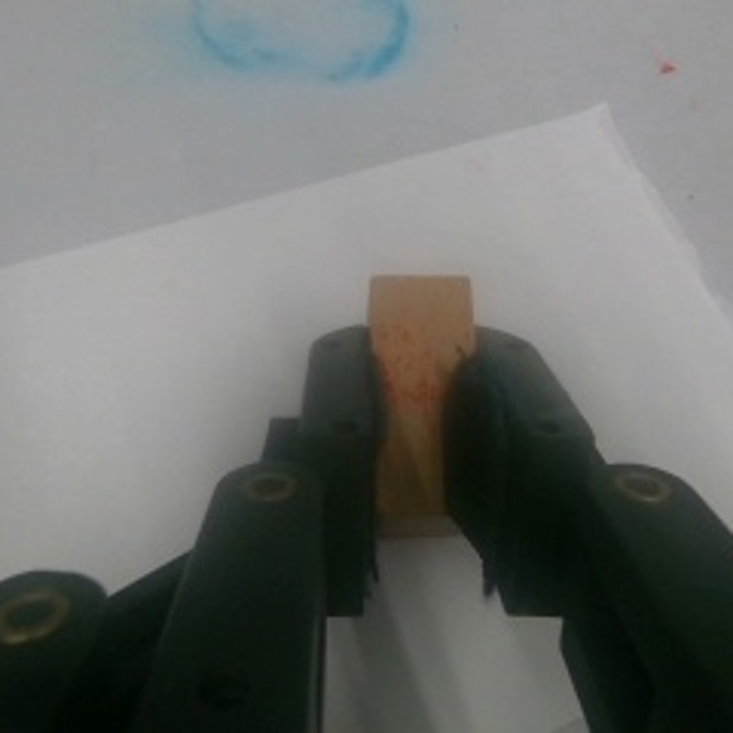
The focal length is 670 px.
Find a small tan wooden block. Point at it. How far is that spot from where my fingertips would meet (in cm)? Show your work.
Where the fingertips would meet: pixel (414, 404), depth ≈ 11.2 cm
Small tan wooden block: pixel (419, 358), depth ≈ 9.4 cm
Ahead = object depth - fingertip depth = 9.4 - 11.2 = -1.8 cm
Right of the fingertips ≈ -0.1 cm
Down from the fingertips ≈ -0.8 cm
Straight-line distance = √(ahead² + right² + down²) = √((-1.8)² + (-0.1)² + (-0.8)²) = 2.0 cm
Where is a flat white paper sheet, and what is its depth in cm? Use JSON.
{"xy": [96, 413], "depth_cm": 10.9}
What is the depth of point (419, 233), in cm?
12.8
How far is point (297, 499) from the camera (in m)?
0.07
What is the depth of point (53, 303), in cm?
11.5
